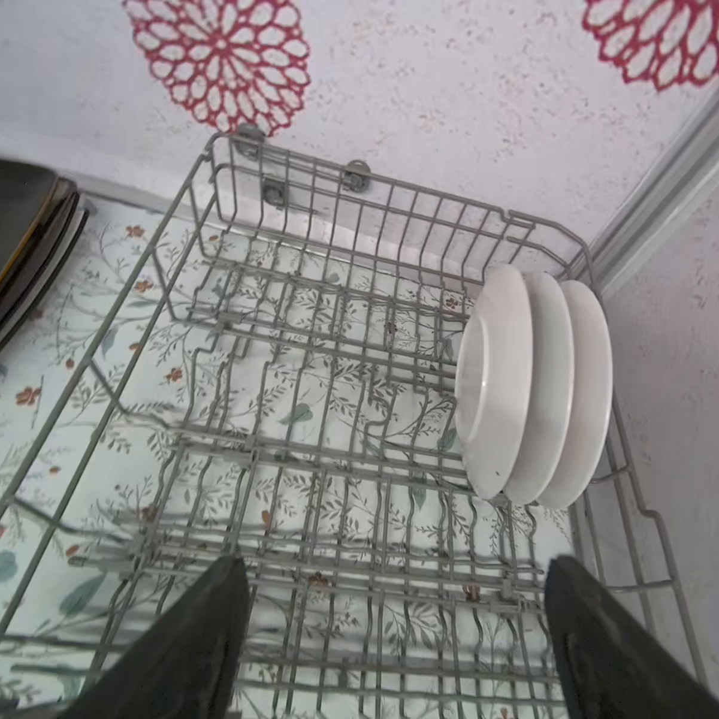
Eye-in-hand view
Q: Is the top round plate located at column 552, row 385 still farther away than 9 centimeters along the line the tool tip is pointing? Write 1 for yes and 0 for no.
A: 1
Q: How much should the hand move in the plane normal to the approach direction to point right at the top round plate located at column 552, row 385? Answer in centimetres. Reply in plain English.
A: Shift 10.5 centimeters right and 5.3 centimeters down.
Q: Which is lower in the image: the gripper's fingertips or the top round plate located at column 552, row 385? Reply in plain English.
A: In the image, the gripper's fingertips appear lower than the top round plate located at column 552, row 385.
